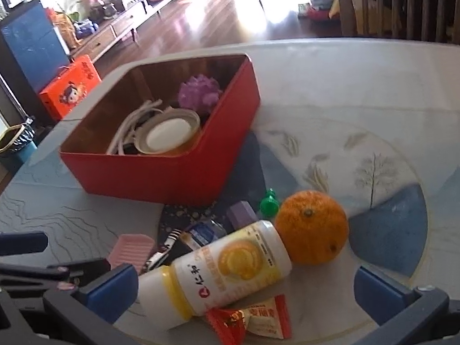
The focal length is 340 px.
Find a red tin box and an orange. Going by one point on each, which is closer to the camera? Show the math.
Red tin box: at (191, 178), depth ≈ 28.4 cm
Orange: at (310, 223), depth ≈ 21.5 cm
Depths: 21.5 < 28.4
Closer: orange
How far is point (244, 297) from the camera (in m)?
0.22
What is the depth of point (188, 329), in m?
0.23
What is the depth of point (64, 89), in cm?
196.9
